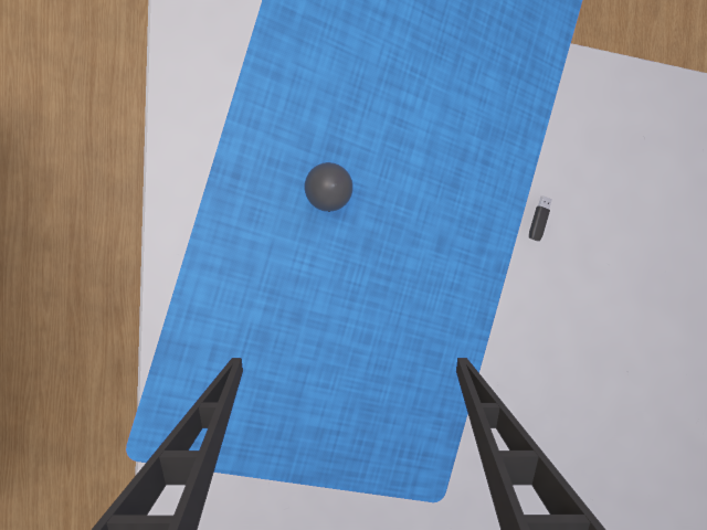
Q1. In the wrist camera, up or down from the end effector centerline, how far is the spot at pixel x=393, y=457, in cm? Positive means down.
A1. 28.1

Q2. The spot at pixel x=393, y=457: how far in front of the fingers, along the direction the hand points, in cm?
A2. 21.5

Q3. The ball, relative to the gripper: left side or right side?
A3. left

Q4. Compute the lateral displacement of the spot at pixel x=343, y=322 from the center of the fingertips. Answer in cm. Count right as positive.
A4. -0.7

